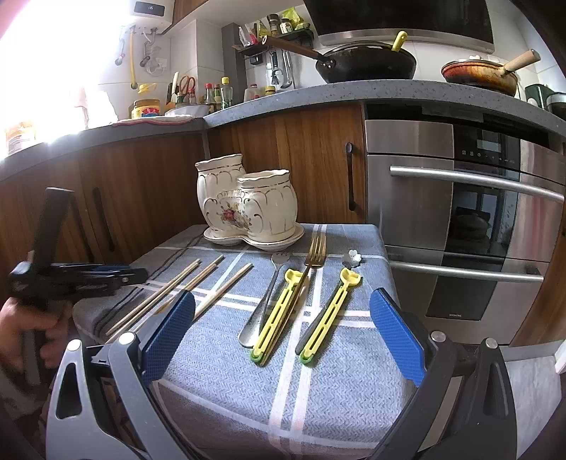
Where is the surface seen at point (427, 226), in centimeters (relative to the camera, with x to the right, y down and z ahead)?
(32.6, -1.2, 40.3)

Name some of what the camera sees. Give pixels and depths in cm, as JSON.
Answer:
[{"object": "oven", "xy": [460, 219], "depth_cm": 35.6}, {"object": "steel spoon", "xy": [265, 301], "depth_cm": 22.6}, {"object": "gold fork", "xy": [315, 251], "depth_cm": 31.6}]

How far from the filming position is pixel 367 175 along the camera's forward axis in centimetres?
44.0

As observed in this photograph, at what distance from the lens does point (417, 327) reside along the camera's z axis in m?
0.071

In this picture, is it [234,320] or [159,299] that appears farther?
[159,299]

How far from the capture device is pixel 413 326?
0.072m

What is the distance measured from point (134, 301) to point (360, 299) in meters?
0.281

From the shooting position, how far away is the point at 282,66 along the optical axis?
0.869 m

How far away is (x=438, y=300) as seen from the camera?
44.1 cm

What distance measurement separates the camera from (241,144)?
0.563 metres

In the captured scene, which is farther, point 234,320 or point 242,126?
point 242,126

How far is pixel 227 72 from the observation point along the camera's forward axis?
0.968 meters

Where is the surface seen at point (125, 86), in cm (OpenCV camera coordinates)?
(-78.2, -73.2, 69.7)

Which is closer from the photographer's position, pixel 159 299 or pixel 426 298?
pixel 159 299

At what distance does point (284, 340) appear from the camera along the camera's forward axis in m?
0.173

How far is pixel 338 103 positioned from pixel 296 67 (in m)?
0.743

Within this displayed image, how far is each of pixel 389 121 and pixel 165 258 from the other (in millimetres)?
512

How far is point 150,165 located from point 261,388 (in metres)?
0.549
